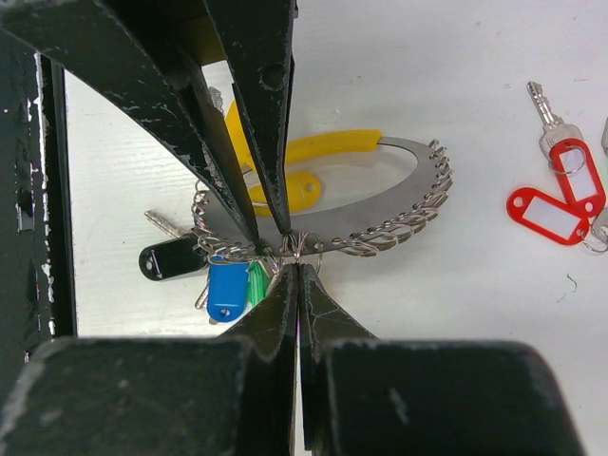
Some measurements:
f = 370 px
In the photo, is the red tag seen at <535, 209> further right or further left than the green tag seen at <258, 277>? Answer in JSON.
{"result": "right"}
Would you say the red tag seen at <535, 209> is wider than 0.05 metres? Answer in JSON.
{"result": false}
